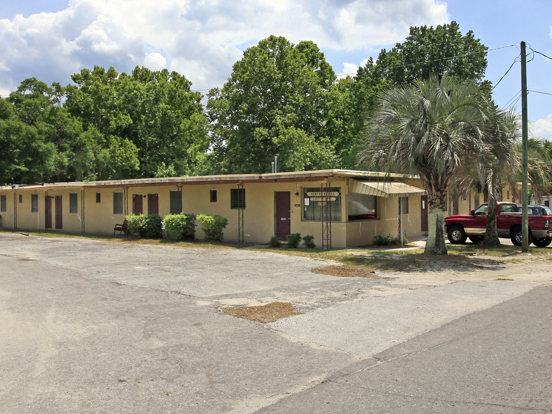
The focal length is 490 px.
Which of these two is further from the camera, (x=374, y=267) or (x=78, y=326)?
(x=374, y=267)

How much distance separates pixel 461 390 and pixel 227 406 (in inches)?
82.3

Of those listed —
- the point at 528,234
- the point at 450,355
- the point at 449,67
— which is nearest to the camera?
the point at 450,355

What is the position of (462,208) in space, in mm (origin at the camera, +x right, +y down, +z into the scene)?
(10369, 84, 28443)

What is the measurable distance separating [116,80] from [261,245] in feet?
98.1

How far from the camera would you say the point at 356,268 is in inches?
514

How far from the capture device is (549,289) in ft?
33.2

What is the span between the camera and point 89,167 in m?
40.0

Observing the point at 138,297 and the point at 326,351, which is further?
the point at 138,297

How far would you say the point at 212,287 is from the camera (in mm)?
9949

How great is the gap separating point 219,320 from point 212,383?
2512 millimetres

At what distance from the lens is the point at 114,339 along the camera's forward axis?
19.9ft

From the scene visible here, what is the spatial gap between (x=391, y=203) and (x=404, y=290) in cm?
1062

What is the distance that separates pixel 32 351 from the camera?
18.2ft

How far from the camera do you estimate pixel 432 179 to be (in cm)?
1489

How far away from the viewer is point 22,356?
17.7ft

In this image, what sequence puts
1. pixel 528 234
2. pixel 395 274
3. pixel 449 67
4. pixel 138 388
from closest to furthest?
pixel 138 388 < pixel 395 274 < pixel 528 234 < pixel 449 67

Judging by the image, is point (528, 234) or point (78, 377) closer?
point (78, 377)

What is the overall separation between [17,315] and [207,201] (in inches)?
559

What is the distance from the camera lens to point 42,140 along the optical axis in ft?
118

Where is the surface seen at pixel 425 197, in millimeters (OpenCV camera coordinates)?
(6950, -438, 23736)

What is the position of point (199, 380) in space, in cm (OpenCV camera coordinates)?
(-76, 172, 477)

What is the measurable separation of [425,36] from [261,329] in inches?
1258
